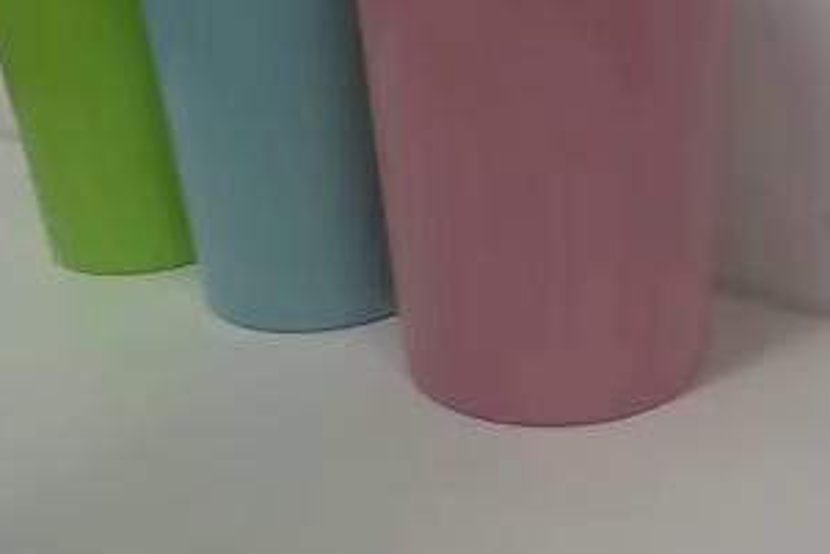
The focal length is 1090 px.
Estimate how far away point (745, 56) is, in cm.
53.0
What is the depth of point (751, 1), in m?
0.517
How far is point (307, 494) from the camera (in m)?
0.464
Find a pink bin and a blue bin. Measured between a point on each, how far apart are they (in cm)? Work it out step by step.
Pink bin: pixel (547, 95), depth ≈ 42.0 cm
Blue bin: pixel (255, 28), depth ≈ 52.6 cm
Offset in the image plane ≈ 13.6 cm
Depth offset = 52.6 − 42.0 = 10.6 cm
Straight-line distance = √(offset in the image plane² + depth offset²) = √(13.6² + 10.6²) = 17.2 cm
